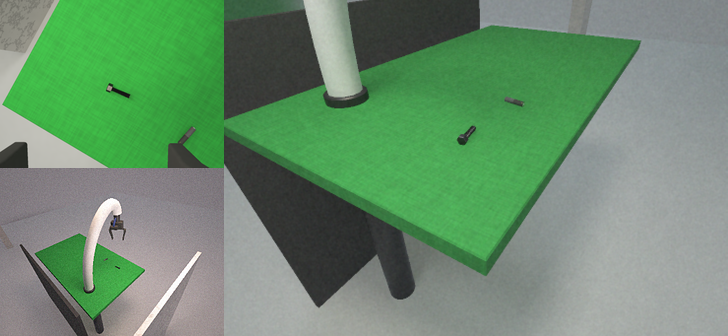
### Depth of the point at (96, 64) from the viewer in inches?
Estimated at 16.3 in.

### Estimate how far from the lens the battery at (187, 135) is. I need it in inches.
Maybe 16.2 in.

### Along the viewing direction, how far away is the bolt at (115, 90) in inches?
About 16.0 in from the camera.

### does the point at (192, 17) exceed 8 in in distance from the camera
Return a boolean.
true

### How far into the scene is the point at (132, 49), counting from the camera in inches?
Roughly 16.1 in from the viewpoint.

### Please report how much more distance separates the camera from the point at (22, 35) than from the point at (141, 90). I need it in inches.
Close to 23.3 in.

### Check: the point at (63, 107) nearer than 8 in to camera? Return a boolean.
false

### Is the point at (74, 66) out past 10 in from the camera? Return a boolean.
true

